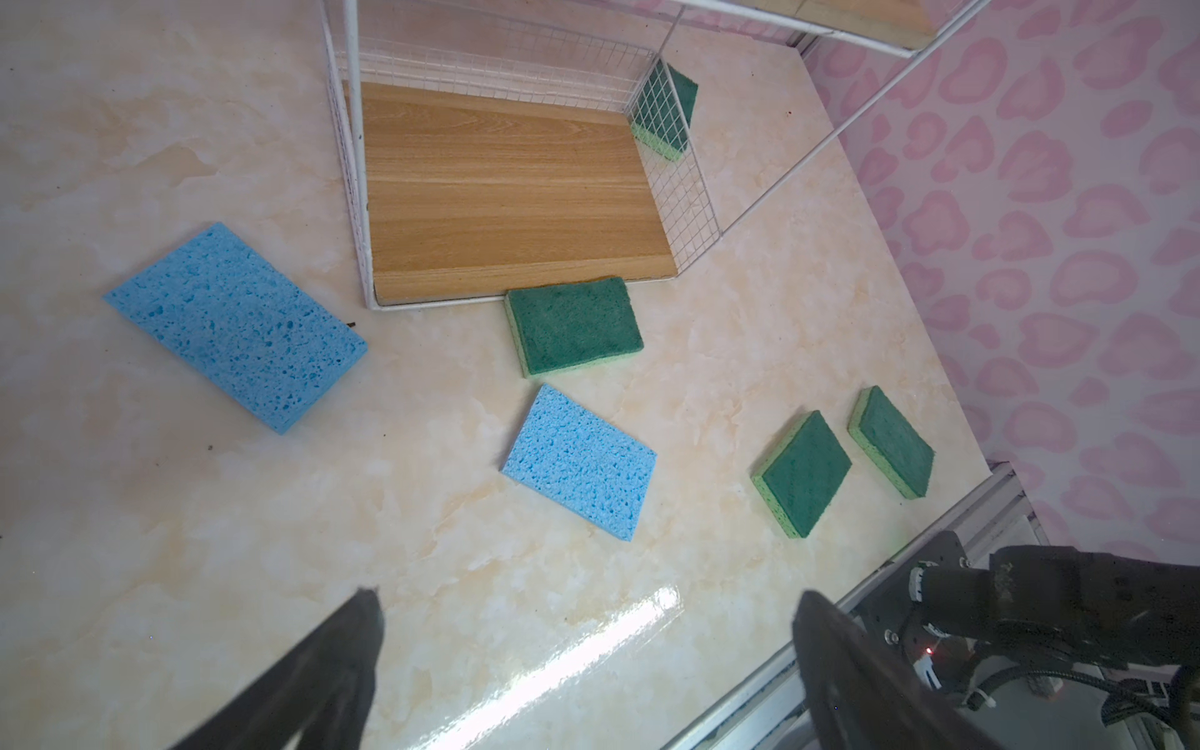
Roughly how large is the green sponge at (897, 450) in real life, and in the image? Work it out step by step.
Actual size ≈ 12.5 cm
Opposite edges: (857, 402), (927, 485)
Apparent size = sqrt((927 - 857)^2 + (485 - 402)^2) = 109 px
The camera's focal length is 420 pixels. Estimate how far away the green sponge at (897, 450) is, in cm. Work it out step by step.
Distance from the camera = focal length * actual size / apparent size = 420 * 12.5 / 109 = 48.2 cm
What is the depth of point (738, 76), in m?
0.62
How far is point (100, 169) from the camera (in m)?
0.28
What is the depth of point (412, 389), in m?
0.32
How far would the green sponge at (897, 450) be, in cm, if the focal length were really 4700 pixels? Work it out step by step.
Distance from the camera = focal length * actual size / apparent size = 4700 * 12.5 / 109 = 539.0 cm
